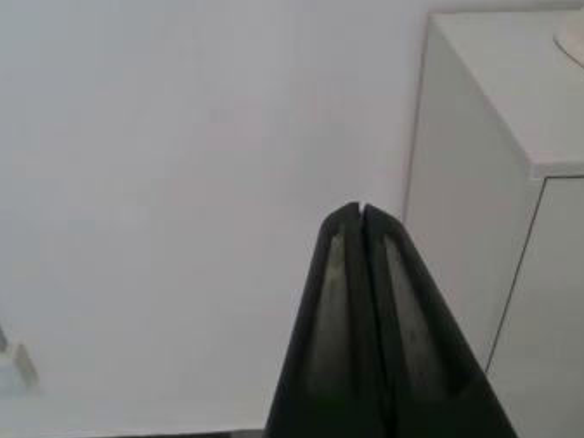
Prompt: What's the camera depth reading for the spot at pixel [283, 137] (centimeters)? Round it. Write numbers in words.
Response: Sixty centimetres

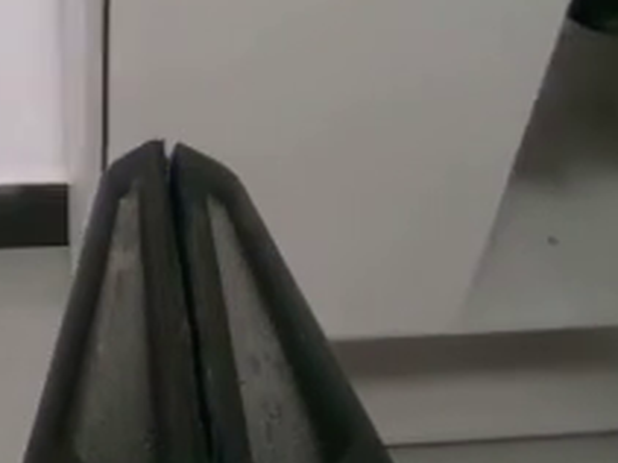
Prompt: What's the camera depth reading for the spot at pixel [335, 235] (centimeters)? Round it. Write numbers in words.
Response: Fifty-nine centimetres

